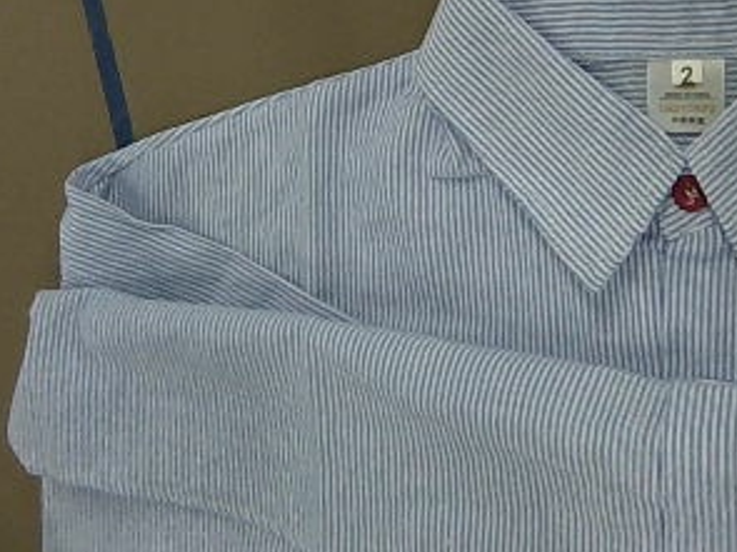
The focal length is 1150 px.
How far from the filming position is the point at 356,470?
15.80 inches

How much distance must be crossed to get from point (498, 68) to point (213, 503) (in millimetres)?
193

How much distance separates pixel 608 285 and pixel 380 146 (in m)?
0.09

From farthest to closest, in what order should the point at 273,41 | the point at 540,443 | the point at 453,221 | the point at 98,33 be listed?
the point at 98,33, the point at 273,41, the point at 453,221, the point at 540,443

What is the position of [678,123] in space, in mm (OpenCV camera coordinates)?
(99, -49, 361)

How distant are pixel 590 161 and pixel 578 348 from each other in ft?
0.20

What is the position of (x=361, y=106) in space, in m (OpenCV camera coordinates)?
(-0.003, -0.060, 0.405)

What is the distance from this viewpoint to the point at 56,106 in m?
0.48

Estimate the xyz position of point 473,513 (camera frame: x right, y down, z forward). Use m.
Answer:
(0.034, 0.075, 0.375)

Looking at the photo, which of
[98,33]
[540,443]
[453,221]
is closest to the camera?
[540,443]

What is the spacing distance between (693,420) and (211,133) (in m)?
0.21

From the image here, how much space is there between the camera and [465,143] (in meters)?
0.39

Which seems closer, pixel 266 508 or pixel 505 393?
pixel 505 393

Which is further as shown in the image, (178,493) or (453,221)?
(178,493)

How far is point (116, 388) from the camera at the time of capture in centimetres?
44.4

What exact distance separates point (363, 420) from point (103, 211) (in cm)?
13.8

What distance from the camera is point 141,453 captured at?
449 millimetres

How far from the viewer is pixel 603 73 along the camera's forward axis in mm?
370

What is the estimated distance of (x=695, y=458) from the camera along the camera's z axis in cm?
32.7

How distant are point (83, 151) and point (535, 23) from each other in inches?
7.83

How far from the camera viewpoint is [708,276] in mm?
362

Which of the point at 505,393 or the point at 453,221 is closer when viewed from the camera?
the point at 505,393

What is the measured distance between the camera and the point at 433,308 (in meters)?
0.41
